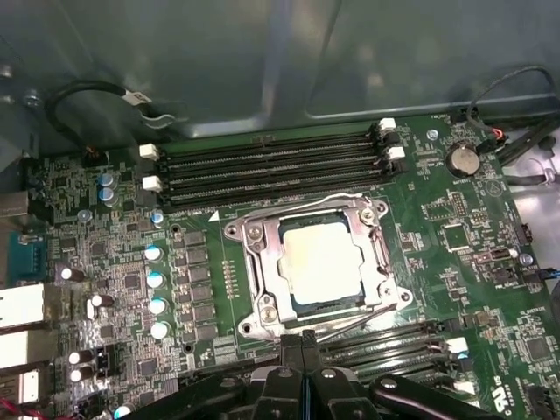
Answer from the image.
**Question:** Quick check: how far is the green board at pixel (x=455, y=237) from the cover at pixel (x=267, y=257) (inches)? Roughly is fine. Reply in plain English.
**Answer:** Approximately 5 in.

**Question:** How much is the width of the cpu at pixel (x=323, y=263) (inches)? Roughly is fine. Reply in plain English.
**Answer:** Roughly 2 in.

**Question:** What is the depth value of the cover at pixel (x=267, y=257) (inches)? Roughly is fine. Reply in plain English.
**Answer:** That's 8 in.

